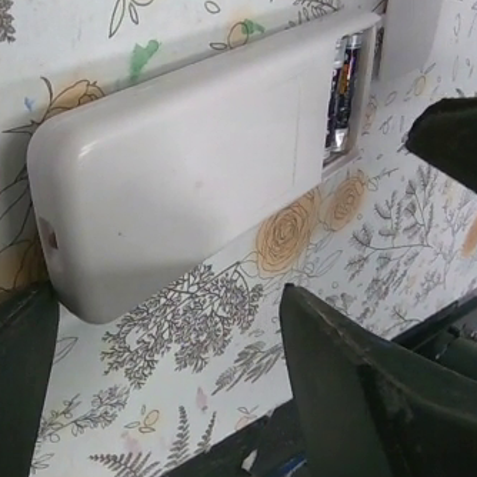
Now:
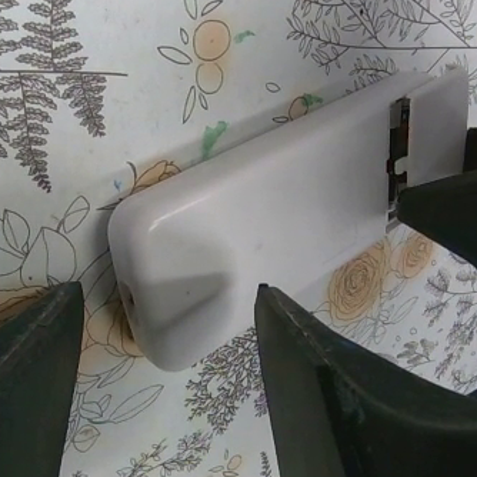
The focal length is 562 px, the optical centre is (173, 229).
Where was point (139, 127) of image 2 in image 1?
[56, 36]
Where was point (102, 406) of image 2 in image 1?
hidden
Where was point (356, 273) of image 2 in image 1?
[285, 223]
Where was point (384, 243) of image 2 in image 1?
[315, 193]
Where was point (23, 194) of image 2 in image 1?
out of view
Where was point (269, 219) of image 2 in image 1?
[202, 154]
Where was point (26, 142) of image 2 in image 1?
out of view
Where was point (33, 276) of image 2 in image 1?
out of view
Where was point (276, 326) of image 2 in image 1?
on the gripper
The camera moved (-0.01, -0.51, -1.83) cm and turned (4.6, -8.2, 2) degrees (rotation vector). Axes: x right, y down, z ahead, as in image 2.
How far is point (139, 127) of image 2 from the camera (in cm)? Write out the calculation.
Match in image 1: (56, 36)
Lens distortion: small
With the camera's turn undone = (56, 36) rotated by (-4.6, 8.2, -2) degrees = (134, 91)
Parallax in y = 91 - 127 = -36 px
Pixels from centre = 91 - 229 = -138 px
Depth = (focal length * move down - pixels from centre * move ahead) / parallax = (562 * (-0.51) - (-138) * (-1.83)) / (-36) = (-286.62 - 252.54) / (-36) = -539.16 / (-36) = 15.0 cm
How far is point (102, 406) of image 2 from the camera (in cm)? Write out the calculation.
Match in image 1: hidden, so can't triangulate
Depth by eye ~ 17.1 cm
